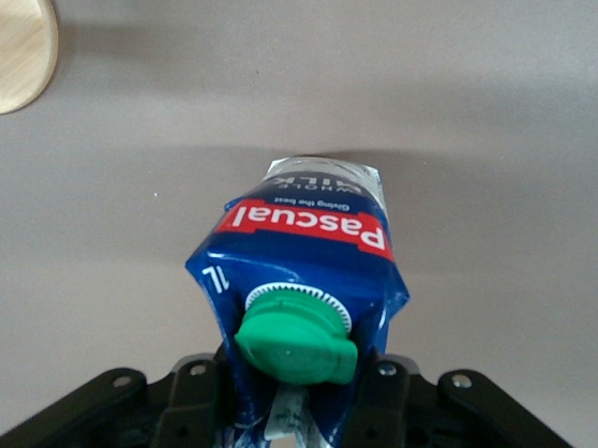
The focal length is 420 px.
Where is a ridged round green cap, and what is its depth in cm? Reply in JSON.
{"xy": [292, 336], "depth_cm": 11.3}
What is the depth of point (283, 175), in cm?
18.7
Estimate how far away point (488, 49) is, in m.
0.29
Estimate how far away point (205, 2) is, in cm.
28.8
